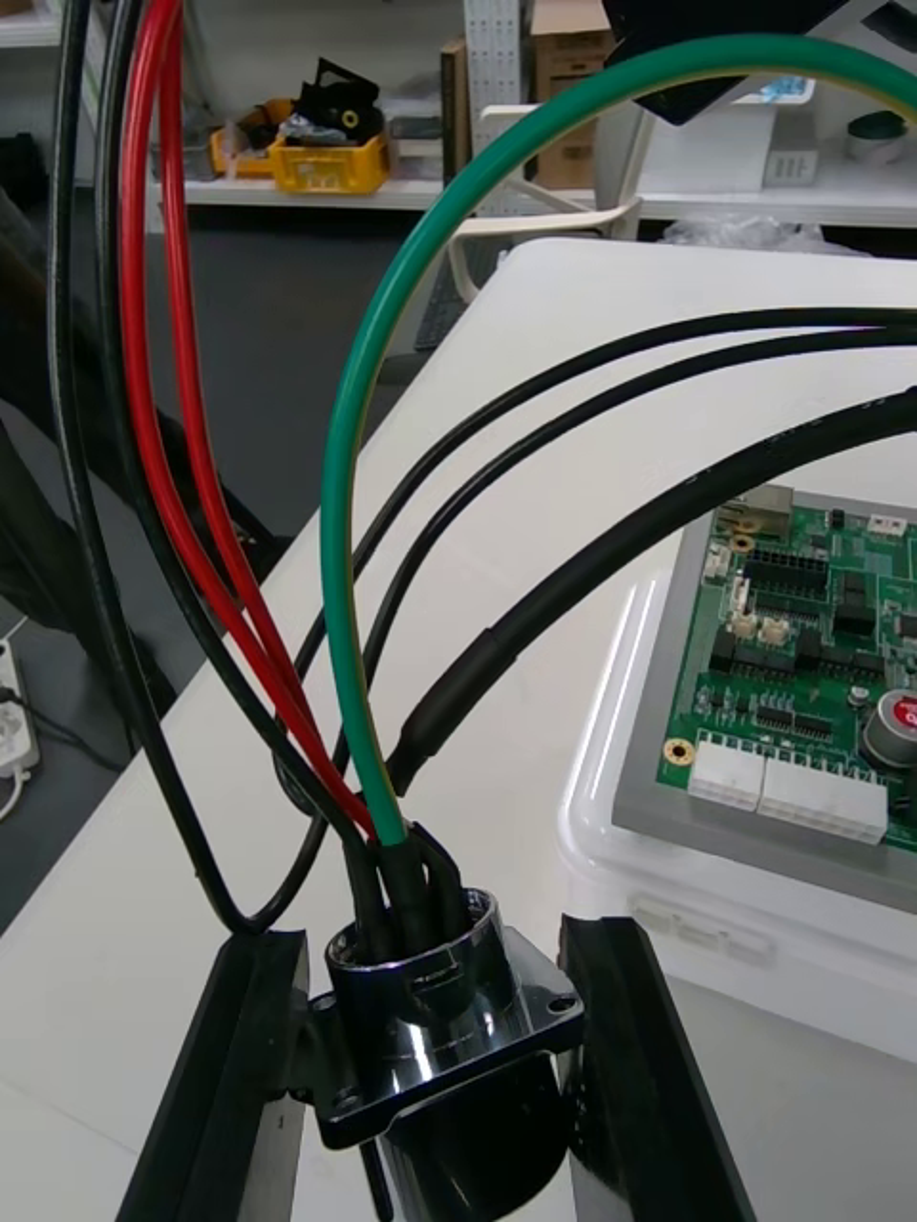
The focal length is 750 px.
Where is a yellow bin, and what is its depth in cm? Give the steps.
Position in the image: (367, 167)
Endpoints: (274, 169), (389, 163)
Span in the image = sqrt((389 - 274)**2 + (169 - 163)**2) = 115 px
True span ~ 41.6 cm
Distance = focal length * true span / span in the image = 750 * 41.6 / 115 = 271.3 cm
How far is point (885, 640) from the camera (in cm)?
25.2
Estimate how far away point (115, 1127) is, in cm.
30.2
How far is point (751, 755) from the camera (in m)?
0.218
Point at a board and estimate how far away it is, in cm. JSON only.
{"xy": [830, 566], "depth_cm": 27.6}
